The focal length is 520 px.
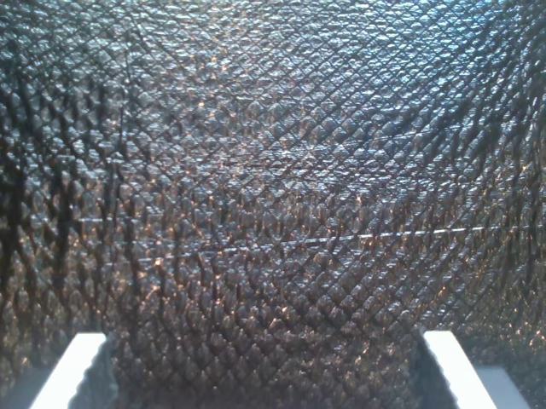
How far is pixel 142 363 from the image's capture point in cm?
25.3

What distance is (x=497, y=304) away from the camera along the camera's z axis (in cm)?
28.9

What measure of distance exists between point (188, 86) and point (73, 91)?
0.209ft

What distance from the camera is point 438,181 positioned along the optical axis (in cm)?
30.8

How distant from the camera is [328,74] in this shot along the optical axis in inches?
12.64

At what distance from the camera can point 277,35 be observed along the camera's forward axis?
326mm

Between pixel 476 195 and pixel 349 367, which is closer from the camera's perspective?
pixel 349 367

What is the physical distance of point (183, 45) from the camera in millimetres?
315

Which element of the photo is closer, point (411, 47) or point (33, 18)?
point (33, 18)

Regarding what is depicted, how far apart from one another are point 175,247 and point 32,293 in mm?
71

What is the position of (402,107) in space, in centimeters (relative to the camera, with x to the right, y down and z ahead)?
(7.9, -6.2, 32.1)

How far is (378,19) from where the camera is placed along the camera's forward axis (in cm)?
34.0

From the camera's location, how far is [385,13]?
1.124 feet

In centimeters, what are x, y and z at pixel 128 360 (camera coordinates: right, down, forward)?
(-7.0, 7.3, 25.2)

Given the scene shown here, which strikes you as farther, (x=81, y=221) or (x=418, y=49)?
(x=418, y=49)

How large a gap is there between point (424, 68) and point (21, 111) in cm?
24.1

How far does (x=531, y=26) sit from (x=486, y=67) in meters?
0.055
